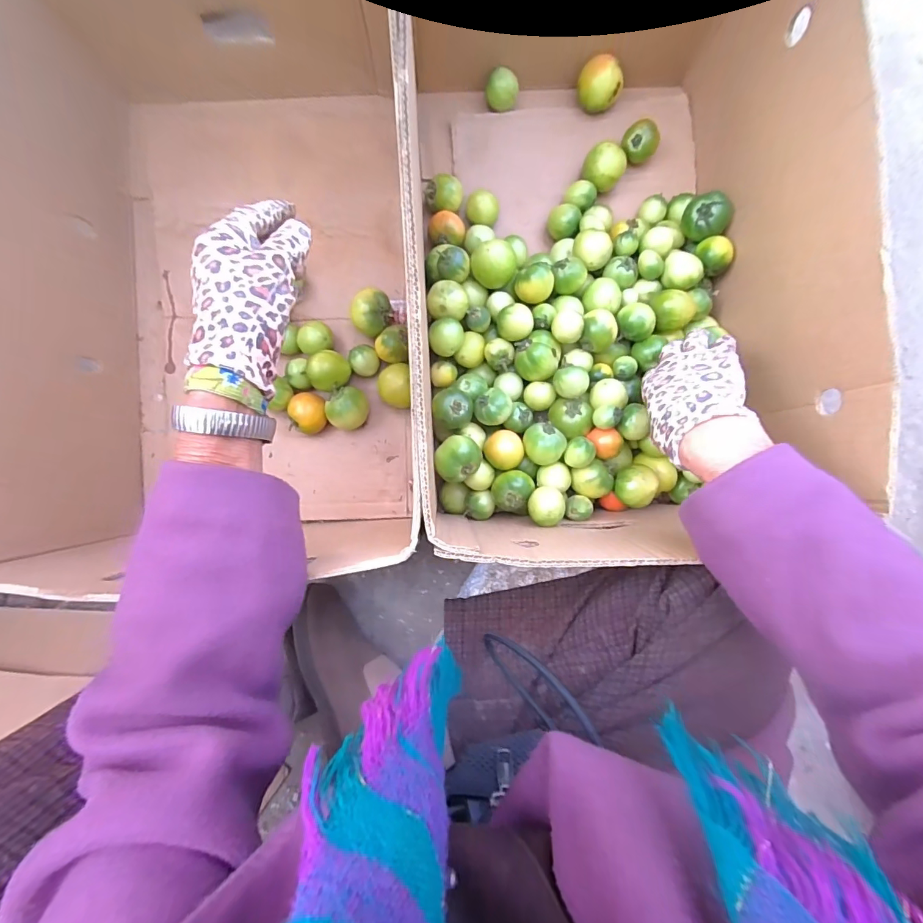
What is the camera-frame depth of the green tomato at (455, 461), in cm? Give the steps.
Opposite edges: (433, 458), (482, 459)
Real size parallel to the image plane ≈ 4.8 cm
Size in pixels = √((482 - 433)² + (459 - 458)²) = 49 px
Focal length ≈ 430 px
Distance from the camera = focal length × real size / size in pixels = 430 × 4.8 / 49 = 42.1 cm
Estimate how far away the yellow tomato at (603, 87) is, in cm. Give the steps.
Opposite edges: (600, 54), (600, 114)
Real size parallel to the image plane ≈ 7.0 cm
Size in pixels = 114 - 54 = 60 px
Distance from the camera = focal length × real size / size in pixels = 430 × 7.0 / 60 = 50.2 cm
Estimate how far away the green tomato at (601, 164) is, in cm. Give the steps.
Opposite edges: (621, 146), (590, 182)
Real size parallel to the image plane ≈ 5.5 cm
Size in pixels = √((621 - 590)² + (182 - 146)²) = 48 px
Distance from the camera = focal length × real size / size in pixels = 430 × 5.5 / 48 = 49.3 cm
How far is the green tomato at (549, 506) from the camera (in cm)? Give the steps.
Opposite edges: (546, 485), (546, 527)
Real size parallel to the image plane ≈ 4.1 cm
Size in pixels = 527 - 485 = 42 px
Distance from the camera = focal length × real size / size in pixels = 430 × 4.1 / 42 = 42.0 cm
